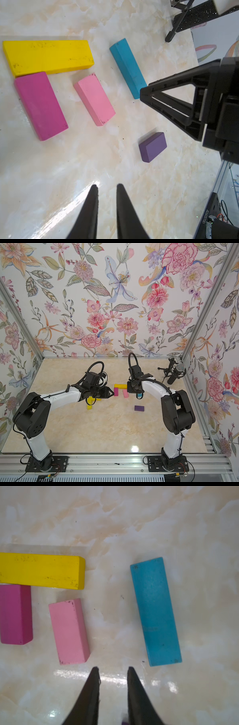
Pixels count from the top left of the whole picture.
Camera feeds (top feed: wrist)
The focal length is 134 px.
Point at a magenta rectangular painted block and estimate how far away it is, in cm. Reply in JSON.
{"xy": [40, 105], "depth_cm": 13.0}
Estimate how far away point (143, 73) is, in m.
0.255
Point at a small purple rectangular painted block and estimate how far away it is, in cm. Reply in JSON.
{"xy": [153, 146], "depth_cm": 22.9}
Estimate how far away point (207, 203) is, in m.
0.382
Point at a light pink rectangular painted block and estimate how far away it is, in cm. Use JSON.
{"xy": [94, 99], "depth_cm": 16.7}
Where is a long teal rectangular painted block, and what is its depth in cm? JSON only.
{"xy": [127, 66], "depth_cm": 20.9}
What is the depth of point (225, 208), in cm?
45.4
